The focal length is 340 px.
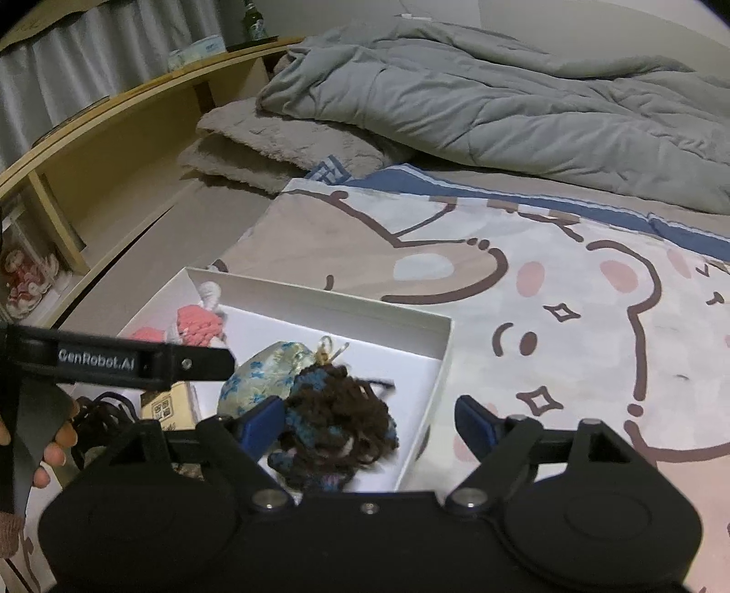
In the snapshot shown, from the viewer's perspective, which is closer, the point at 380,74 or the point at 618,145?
the point at 618,145

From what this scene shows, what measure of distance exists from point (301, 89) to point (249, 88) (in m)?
0.484

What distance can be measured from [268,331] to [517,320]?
230 millimetres

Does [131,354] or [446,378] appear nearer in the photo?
[131,354]

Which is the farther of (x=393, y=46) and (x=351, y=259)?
(x=393, y=46)

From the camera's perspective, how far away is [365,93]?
483mm

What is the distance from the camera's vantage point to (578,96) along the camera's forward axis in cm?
47.9

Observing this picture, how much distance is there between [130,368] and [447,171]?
57.7cm

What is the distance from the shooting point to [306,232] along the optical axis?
0.429 metres

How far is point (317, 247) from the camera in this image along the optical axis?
0.416 m

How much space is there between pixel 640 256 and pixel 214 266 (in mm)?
505

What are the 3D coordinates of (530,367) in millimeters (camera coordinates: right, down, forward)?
(122, 40, 242)

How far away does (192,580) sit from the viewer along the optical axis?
0.032 metres

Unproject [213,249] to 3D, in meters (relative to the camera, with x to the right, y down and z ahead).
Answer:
(-0.254, -0.107, 0.494)

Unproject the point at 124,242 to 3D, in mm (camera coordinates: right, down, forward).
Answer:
(-502, -149, 542)

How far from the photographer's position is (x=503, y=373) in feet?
0.800

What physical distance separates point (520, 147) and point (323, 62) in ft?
1.194

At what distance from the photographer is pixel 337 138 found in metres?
0.543

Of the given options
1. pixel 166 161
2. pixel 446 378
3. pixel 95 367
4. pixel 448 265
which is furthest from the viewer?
pixel 166 161

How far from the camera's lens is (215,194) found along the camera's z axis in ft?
2.092

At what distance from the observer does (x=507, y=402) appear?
0.744 feet

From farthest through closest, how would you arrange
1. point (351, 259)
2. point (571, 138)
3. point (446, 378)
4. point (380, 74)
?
point (380, 74), point (571, 138), point (351, 259), point (446, 378)

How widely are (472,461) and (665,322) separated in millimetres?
232
